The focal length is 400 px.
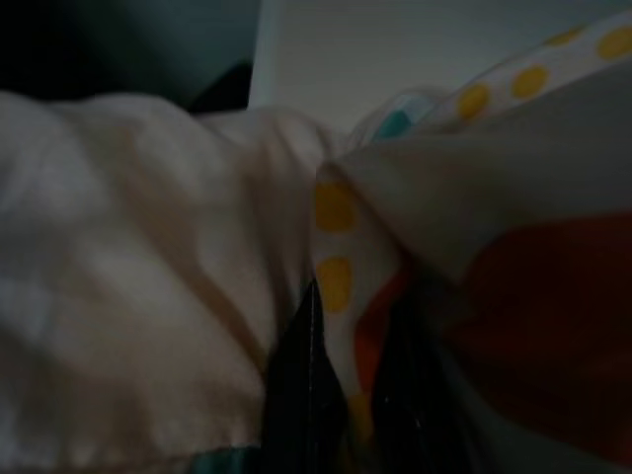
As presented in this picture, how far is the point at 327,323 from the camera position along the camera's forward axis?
0.234 feet

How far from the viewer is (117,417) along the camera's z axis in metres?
0.065

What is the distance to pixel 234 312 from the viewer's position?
0.078 metres

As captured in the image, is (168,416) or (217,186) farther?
(217,186)

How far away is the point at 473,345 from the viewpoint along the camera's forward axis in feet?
0.245

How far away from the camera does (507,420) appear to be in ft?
0.238

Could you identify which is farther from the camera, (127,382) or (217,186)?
(217,186)

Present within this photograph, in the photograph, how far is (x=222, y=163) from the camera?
0.328ft

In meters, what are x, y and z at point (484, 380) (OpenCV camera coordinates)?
(0.031, 0.027, 0.075)

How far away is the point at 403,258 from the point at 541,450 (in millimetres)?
41

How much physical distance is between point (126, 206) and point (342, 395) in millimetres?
56

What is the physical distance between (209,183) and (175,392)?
1.88 inches

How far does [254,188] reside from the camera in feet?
0.327

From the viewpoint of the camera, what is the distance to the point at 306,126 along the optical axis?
12.6 centimetres

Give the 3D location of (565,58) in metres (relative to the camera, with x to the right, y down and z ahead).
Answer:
(0.050, -0.036, 0.081)

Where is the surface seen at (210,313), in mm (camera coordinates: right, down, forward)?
(-21, 15, 76)

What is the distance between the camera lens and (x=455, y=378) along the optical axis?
7.5 centimetres

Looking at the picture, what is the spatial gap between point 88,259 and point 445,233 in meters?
0.066
